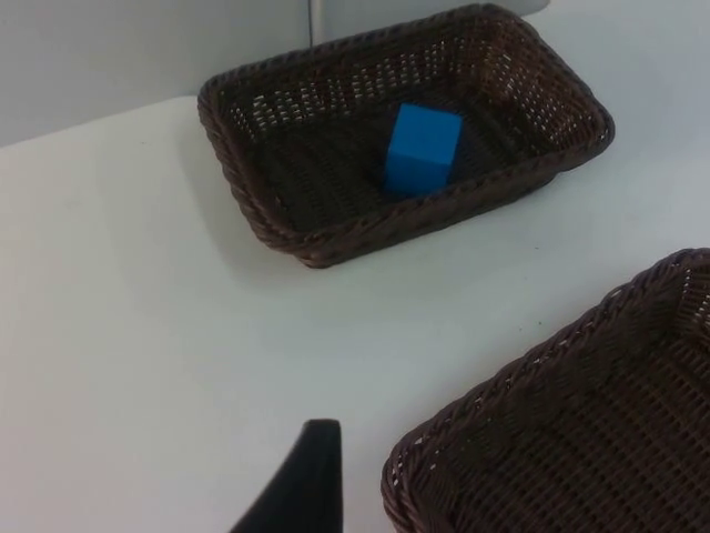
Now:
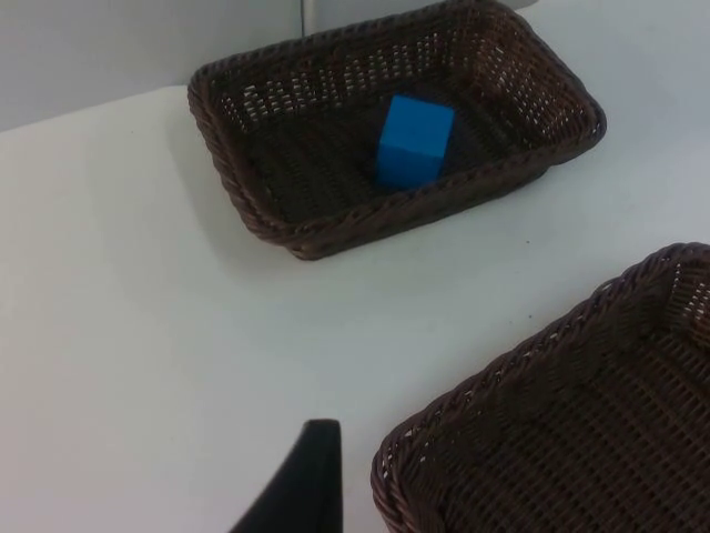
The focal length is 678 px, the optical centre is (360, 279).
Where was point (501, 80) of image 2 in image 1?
[509, 87]
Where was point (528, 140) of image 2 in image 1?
[536, 146]
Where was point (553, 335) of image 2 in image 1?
[562, 342]
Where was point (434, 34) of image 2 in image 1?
[441, 42]
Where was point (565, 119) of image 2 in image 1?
[573, 125]
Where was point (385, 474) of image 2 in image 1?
[395, 482]
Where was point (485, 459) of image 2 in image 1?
[495, 466]
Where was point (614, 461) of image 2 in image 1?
[625, 468]
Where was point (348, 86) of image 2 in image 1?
[357, 94]
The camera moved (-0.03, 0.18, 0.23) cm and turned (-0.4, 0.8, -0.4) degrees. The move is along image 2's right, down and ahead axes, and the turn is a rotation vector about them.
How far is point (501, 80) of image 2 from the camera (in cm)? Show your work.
Match in image 1: (509, 87)
Lens distortion: small
Corrected for the turn = (509, 87) rotated by (0.4, -0.8, 0.4) degrees = (501, 83)
Parallax in y = 83 - 80 = 3 px, too small to triangulate
Estimated depth ≈ 60.5 cm
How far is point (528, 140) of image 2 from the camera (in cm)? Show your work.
Match in image 1: (536, 146)
Lens distortion: small
Corrected for the turn = (536, 146) rotated by (0.4, -0.8, 0.4) degrees = (527, 143)
Parallax in y = 143 - 140 = 3 px, too small to triangulate
Estimated depth ≈ 58.2 cm
